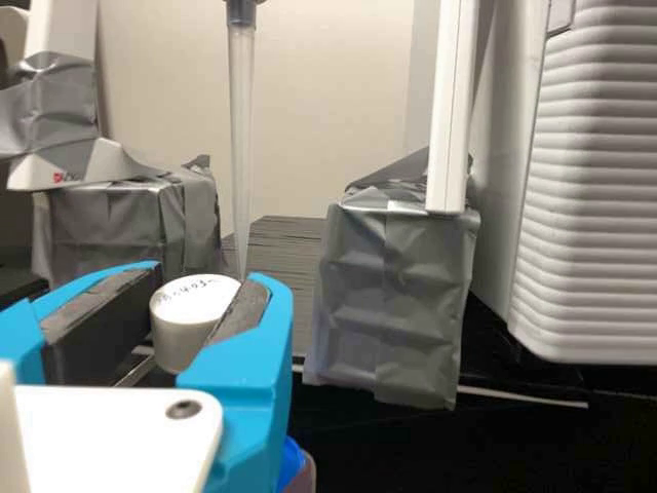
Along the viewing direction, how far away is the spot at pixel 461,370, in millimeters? Approx. 299 mm.
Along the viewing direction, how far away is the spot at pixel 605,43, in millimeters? Approx. 198 mm.
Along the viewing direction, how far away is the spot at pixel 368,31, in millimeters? Approx. 772 mm.
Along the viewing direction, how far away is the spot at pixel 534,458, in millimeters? Approx. 304 mm.
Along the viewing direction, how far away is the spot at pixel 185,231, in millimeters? Approx. 336 mm.
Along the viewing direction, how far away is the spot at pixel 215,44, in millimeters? Approx. 823 mm.
